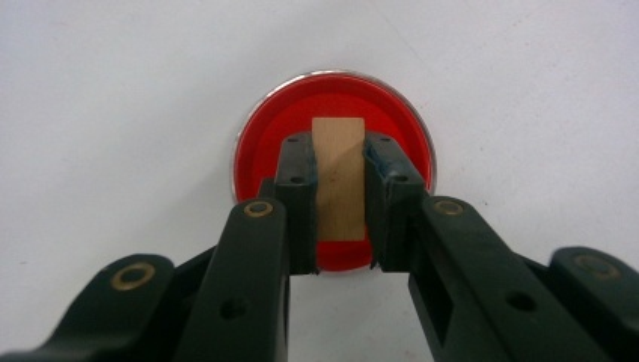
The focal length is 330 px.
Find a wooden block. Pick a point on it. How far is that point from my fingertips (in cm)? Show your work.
Where the fingertips would meet: pixel (334, 167), depth: about 10.8 cm
Wooden block: pixel (338, 131), depth: about 10.0 cm
Forward = object depth - fingertip depth = 10.0 - 10.8 = -0.8 cm
Right of the fingertips: about 0.1 cm
Down from the fingertips: about -1.0 cm
Distance = sqrt(forward^2 + right^2 + down^2) = sqrt((-0.8)^2 + 0.1^2 + (-1.0)^2) = 1.3 cm
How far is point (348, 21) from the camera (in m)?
0.14
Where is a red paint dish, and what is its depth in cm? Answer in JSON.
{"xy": [332, 94], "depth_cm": 12.9}
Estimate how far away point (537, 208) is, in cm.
13.0
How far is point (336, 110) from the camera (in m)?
0.13
